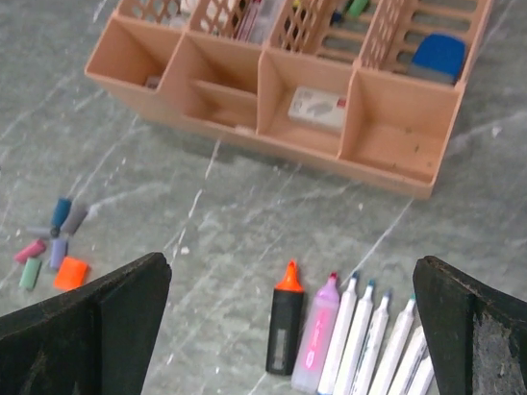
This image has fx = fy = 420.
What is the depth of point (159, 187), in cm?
43.7
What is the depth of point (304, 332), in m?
0.37
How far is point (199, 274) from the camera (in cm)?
40.5
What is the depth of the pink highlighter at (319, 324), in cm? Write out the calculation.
True size ~ 10.4 cm
Endpoints: (303, 391), (333, 272)
Apparent size = sqrt((333 - 303)**2 + (391 - 272)**2) = 123 px
Distance from the camera = focal length * true size / apparent size = 420 * 10.4 / 123 = 35.5 cm
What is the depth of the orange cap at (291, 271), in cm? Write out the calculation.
True size ~ 2.8 cm
Endpoints: (289, 290), (293, 260)
Apparent size = sqrt((293 - 289)**2 + (290 - 260)**2) = 30 px
Distance from the camera = focal length * true size / apparent size = 420 * 2.8 / 30 = 39.2 cm
